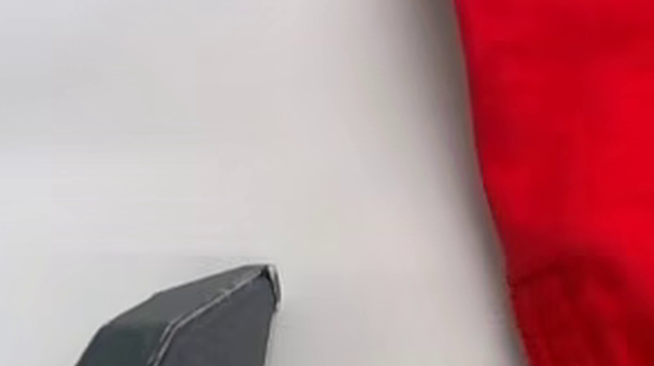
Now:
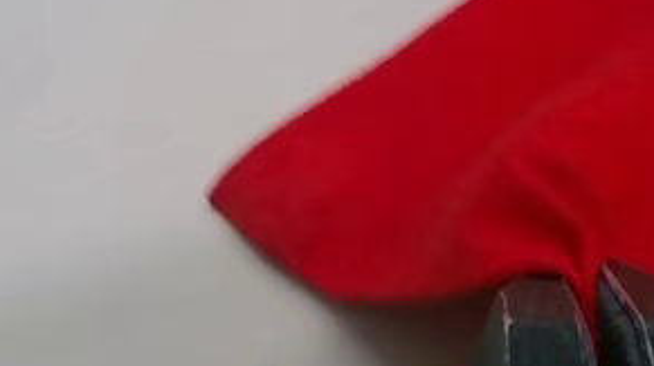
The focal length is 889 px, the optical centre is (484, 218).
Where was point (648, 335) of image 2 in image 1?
on the gripper
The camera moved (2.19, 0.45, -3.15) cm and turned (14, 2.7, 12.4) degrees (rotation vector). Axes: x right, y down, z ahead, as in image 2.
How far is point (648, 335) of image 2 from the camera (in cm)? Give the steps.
Same point in image 1: it moves with the camera, so can't triangulate
Depth ≈ 7.1 cm
